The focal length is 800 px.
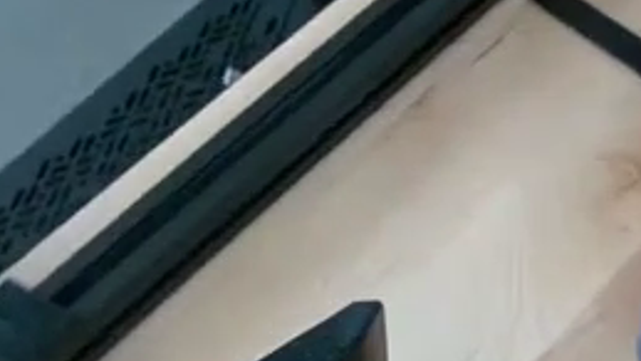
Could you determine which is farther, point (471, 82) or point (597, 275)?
point (471, 82)

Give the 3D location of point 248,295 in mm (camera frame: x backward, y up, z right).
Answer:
(-248, -34, -20)

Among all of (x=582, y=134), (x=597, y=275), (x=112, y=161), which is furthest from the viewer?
(x=112, y=161)

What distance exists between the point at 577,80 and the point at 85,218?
162mm

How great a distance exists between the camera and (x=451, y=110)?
261 mm

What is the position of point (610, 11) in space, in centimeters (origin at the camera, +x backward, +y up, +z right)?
(-26.3, 5.9, 9.9)

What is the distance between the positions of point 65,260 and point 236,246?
0.047 m

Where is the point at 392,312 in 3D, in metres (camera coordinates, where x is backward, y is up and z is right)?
(-0.233, -0.038, 0.021)

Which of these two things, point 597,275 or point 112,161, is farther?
point 112,161

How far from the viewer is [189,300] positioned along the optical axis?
0.253m

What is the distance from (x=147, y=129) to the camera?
2.119 feet

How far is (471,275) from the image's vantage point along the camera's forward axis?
0.761ft

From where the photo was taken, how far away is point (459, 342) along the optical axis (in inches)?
8.82

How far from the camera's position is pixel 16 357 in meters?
0.227

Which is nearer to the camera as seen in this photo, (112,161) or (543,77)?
(543,77)

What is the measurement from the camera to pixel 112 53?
1534mm

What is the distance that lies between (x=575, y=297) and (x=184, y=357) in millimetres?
114

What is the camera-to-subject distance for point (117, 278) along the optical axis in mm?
243

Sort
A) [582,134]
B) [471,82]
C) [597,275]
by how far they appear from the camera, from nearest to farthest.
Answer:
1. [597,275]
2. [582,134]
3. [471,82]

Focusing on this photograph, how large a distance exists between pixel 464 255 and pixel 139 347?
0.323 ft

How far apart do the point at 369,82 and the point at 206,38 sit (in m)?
0.430

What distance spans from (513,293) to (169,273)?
0.102m

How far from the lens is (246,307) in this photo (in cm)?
24.7
